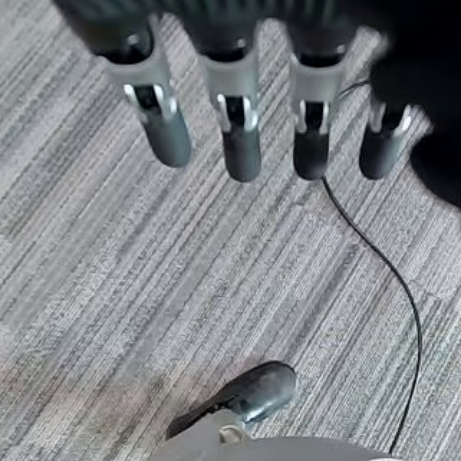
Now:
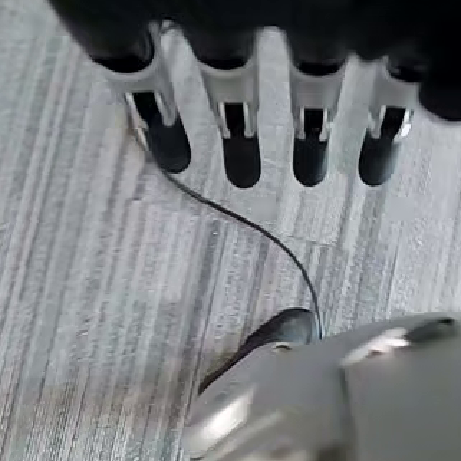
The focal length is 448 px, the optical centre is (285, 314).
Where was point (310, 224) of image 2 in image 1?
[432, 277]
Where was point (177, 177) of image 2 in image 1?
[337, 199]
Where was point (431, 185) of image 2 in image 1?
out of view
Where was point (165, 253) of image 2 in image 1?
[306, 256]
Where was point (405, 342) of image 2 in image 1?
moved
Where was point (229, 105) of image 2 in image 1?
on the gripper
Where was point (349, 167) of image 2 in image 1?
out of view
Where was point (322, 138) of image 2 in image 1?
on the gripper
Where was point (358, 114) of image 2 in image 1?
out of view
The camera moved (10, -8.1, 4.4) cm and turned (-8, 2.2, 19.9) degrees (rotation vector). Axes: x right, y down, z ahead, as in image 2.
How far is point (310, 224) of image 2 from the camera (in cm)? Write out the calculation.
Match in image 1: (432, 277)
Lens distortion: small
Corrected for the turn = (432, 277) rotated by (8, -2.2, -19.9) degrees = (385, 169)
Shift in x = 385 − 310 = 75 px
Pixels from centre = 385 − 285 = 100 px
Depth = (focal length × move right − pixels from centre × move ahead) ÷ shift = (448 × 10 − 100 × 4.4) ÷ 75 = (4480 − 440) ÷ 75 = 4040 ÷ 75 = 53.9 cm
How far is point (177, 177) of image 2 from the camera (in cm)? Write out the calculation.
Match in image 1: (337, 199)
Lens distortion: small
Corrected for the turn = (337, 199) rotated by (8, -2.2, -19.9) degrees = (267, 122)
Shift in x = 267 − 177 = 90 px
Pixels from centre = 267 − 285 = -18 px
Depth = (focal length × move right − pixels from centre × move ahead) ÷ shift = (448 × 10 − (-18) × 4.4) ÷ 90 = (4480 − (-79.2)) ÷ 90 = 4559.2 ÷ 90 = 50.7 cm
